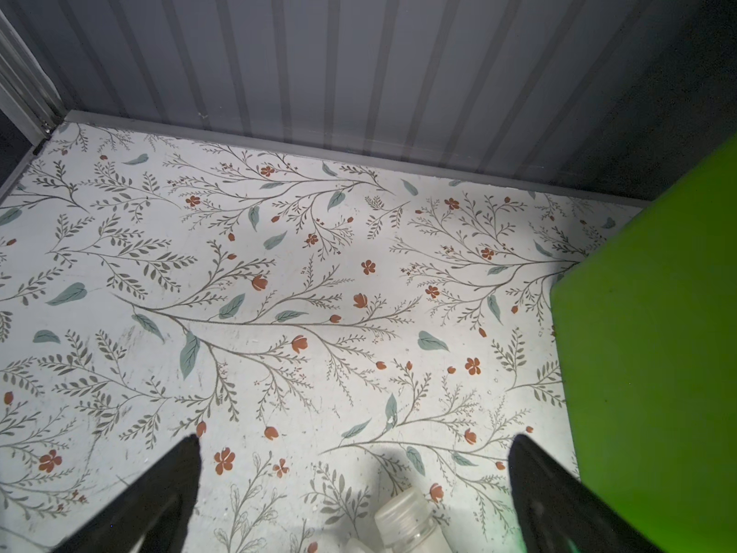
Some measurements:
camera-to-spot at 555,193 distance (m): 0.448
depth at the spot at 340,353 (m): 0.296
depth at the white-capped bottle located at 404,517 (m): 0.215
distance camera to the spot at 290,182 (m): 0.380
